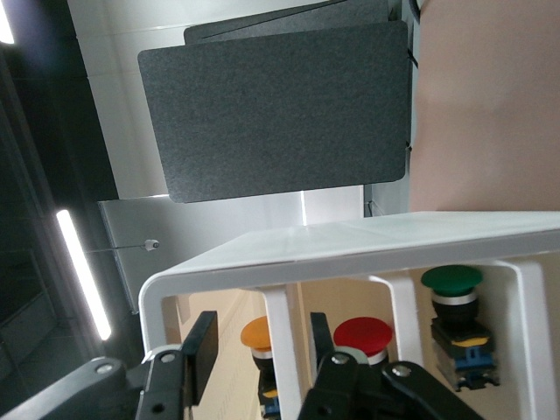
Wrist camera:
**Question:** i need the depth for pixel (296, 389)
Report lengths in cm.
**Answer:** ~17.8 cm

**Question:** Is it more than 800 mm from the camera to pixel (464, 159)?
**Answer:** no

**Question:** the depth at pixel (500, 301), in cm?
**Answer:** ~20.4 cm

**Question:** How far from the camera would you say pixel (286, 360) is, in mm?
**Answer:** ~178 mm

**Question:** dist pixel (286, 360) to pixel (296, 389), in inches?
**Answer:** ~0.6 in

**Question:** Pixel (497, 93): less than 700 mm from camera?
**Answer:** yes

